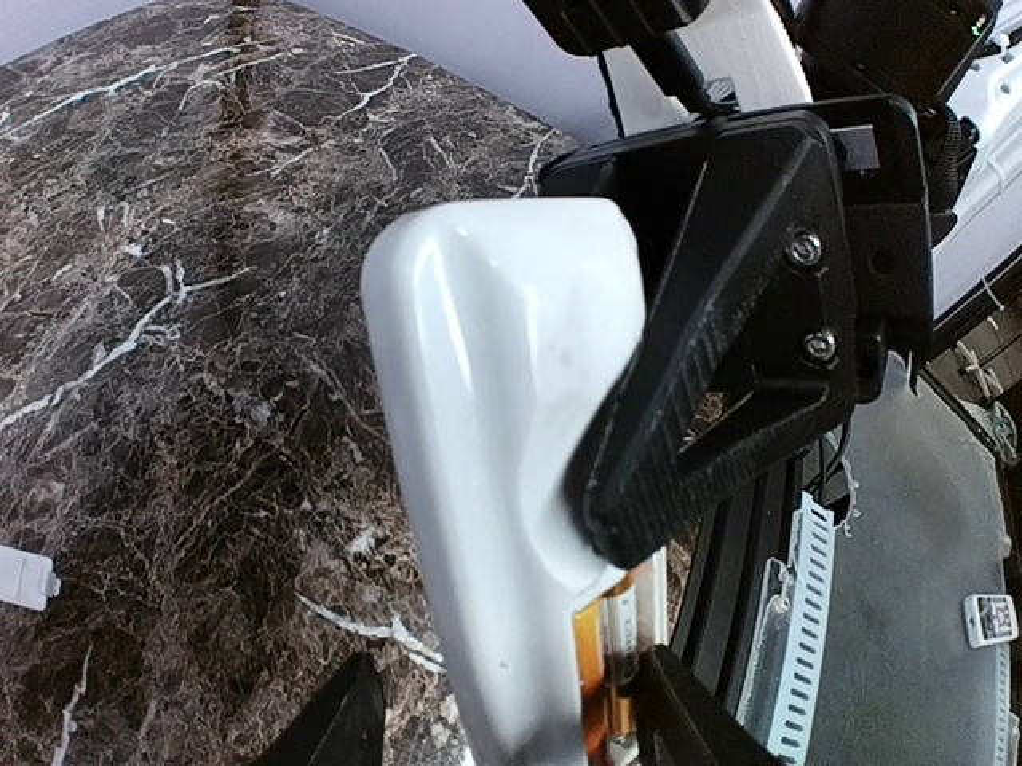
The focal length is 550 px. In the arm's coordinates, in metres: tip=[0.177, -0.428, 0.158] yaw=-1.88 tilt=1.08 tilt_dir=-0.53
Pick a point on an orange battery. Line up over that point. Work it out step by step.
Orange battery: pixel (593, 655)
Spot straight below the gripper: (510, 675)
Offset right in the picture ~ 0.008 m
Offset up in the picture ~ 0.002 m
Picture right, in the arm's axes = (cos(yaw), sin(yaw)) = (cos(-1.88), sin(-1.88)) = (-0.304, -0.953)
Picture up, in the arm's axes = (-sin(yaw), cos(yaw)) = (0.953, -0.304)
Move = offset right * picture right + offset up * picture up = 0.008 * (-0.304, -0.953) + 0.002 * (0.953, -0.304) = (-0.001, -0.008) m
New position = tip + move = (0.177, -0.428) + (-0.001, -0.008) = (0.176, -0.436) m
Distance to move = sqrt((-0.001)**2 + (-0.008)**2) = 0.008 m
Lined up to begin with (within 0.02 m)? 0.008 < 0.02, so yes
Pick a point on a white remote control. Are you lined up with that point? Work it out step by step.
White remote control: pixel (495, 415)
Spot straight below the gripper: (510, 675)
Offset right in the picture ~ -0.020 m
Offset up in the picture ~ 0.027 m
Picture right, in the arm's axes = (cos(yaw), sin(yaw)) = (cos(-1.88), sin(-1.88)) = (-0.304, -0.953)
Picture up, in the arm's axes = (-sin(yaw), cos(yaw)) = (0.953, -0.304)
Move = offset right * picture right + offset up * picture up = -0.020 * (-0.304, -0.953) + 0.027 * (0.953, -0.304) = (0.032, 0.011) m
New position = tip + move = (0.177, -0.428) + (0.032, 0.011) = (0.209, -0.417) m
Distance to move = sqrt(0.032**2 + 0.011**2) = 0.034 m
Lined up (within 0.02 m)? 0.034 >= 0.02, so no
